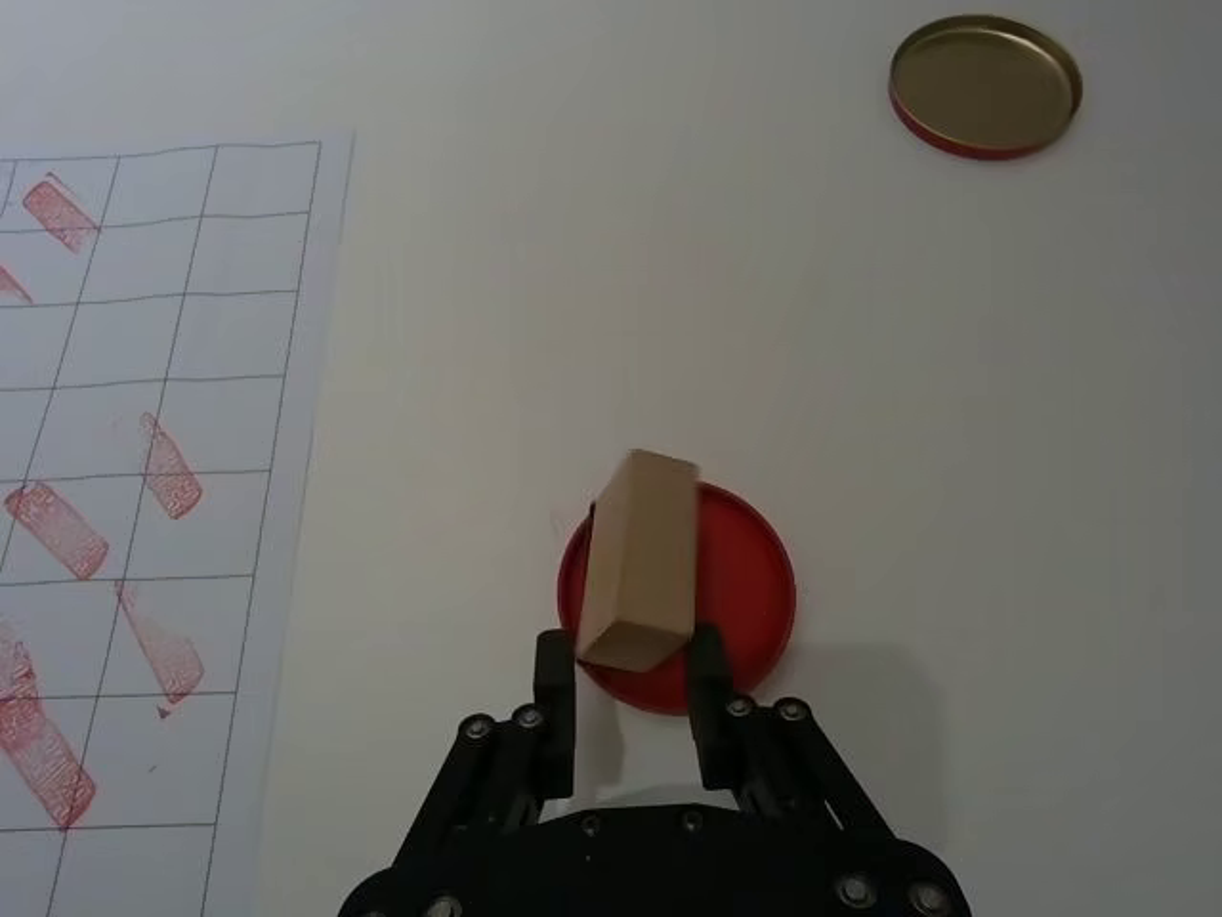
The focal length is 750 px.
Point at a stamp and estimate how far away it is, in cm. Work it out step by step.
Position in the image: (636, 560)
Edge pixels: (630, 670), (657, 454)
Size in the image = √((657 - 630)² + (670 - 454)²) = 218 px
Physical size ≈ 5.1 cm
Depth = focal length · physical size / size in the image = 750 · 5.1 / 218 = 17.5 cm
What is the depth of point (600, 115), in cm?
26.2
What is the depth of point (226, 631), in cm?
21.4
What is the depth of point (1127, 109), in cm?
25.2
